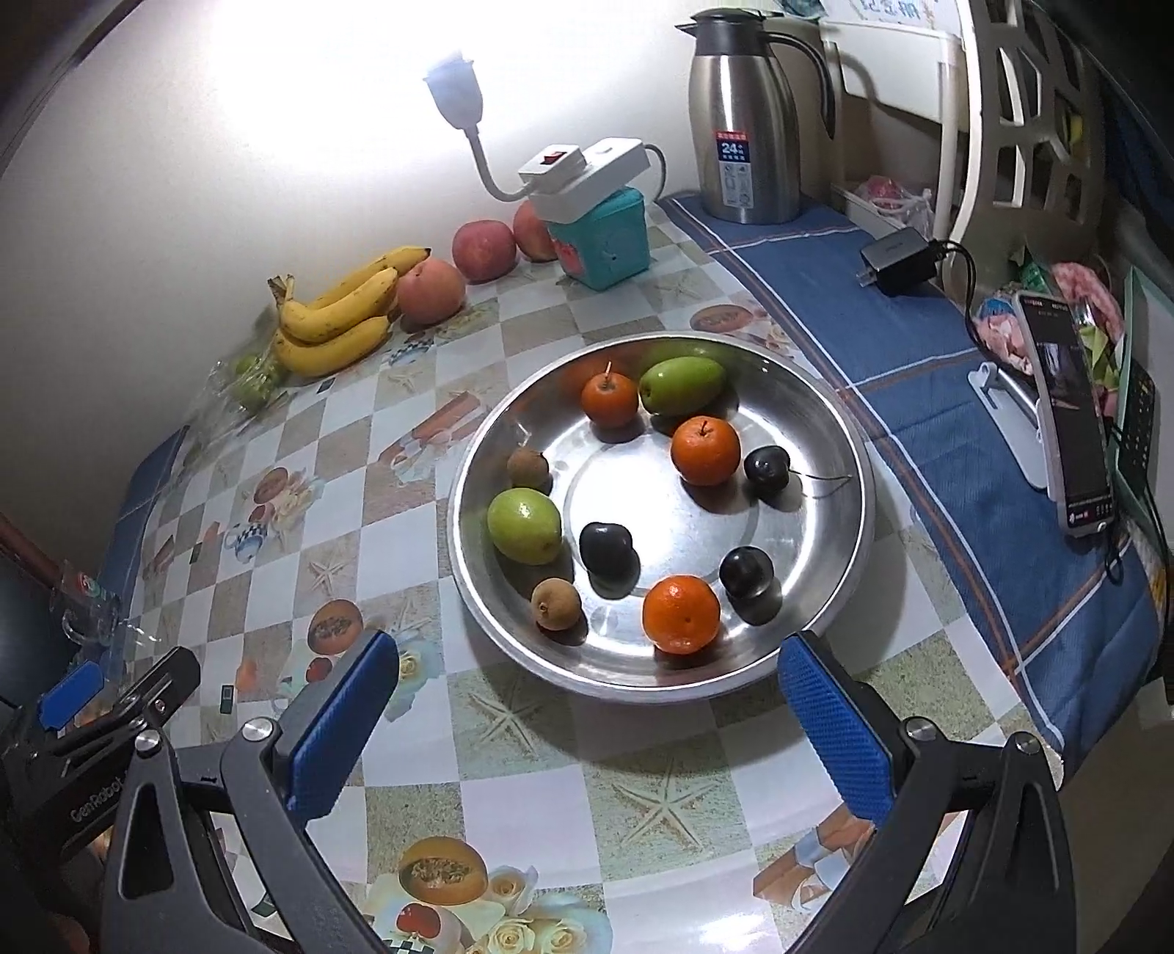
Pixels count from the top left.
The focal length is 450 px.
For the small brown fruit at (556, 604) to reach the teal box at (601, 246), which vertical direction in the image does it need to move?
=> up
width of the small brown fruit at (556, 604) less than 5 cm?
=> Yes
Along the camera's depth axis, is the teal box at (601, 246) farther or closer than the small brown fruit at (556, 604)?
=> farther
